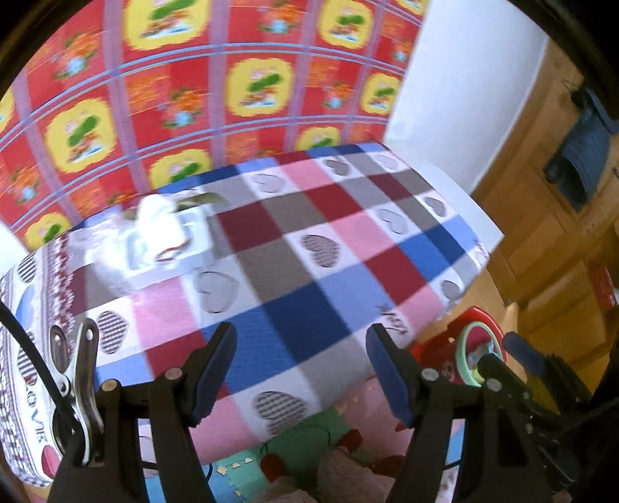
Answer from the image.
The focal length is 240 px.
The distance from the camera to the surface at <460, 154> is 0.855 m.
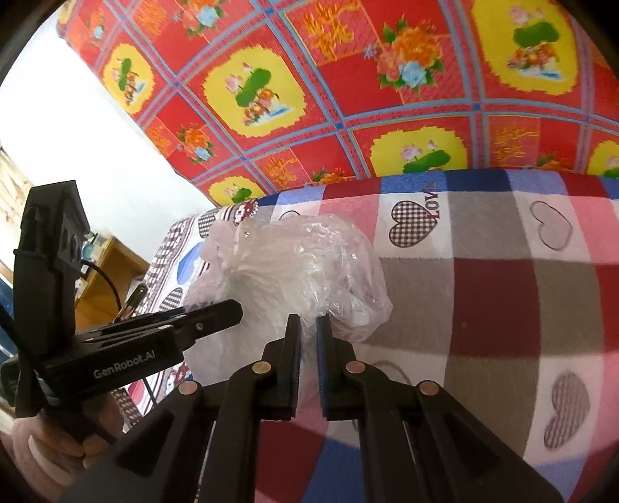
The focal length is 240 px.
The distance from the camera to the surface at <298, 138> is 0.238 m.
